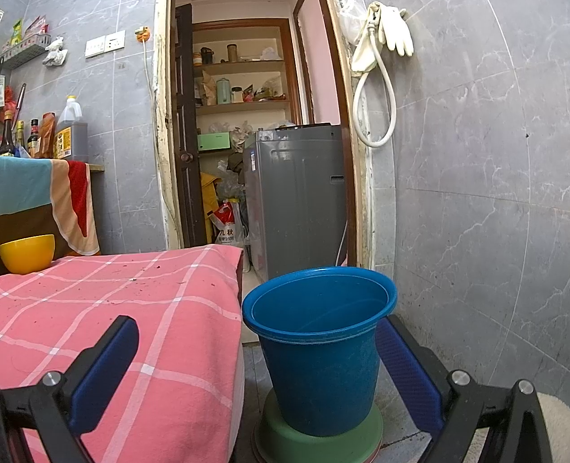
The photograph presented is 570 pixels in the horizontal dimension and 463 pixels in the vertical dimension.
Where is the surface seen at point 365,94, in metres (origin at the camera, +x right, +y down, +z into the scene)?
(0.315, -0.512, 0.920)

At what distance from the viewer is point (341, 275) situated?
22.15 inches

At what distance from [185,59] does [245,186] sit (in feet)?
3.253

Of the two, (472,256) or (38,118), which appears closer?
(472,256)

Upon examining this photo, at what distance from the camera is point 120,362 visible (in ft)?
0.261

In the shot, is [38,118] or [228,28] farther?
[228,28]

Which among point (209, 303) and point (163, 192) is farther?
point (163, 192)

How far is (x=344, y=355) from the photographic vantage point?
354 millimetres

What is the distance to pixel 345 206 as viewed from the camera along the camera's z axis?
4.579 feet

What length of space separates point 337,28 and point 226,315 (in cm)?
114.9

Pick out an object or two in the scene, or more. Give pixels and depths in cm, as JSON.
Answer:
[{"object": "bin", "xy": [321, 345], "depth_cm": 34.3}]

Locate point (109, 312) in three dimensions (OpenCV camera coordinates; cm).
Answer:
(-18.3, 8.6, 23.9)

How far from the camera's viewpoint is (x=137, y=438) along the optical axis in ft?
0.389

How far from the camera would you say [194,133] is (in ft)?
5.338

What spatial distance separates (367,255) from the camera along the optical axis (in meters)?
1.047

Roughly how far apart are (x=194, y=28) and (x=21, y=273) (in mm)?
2317

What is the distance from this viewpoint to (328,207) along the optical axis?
1.378m

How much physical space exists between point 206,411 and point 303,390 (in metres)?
0.273
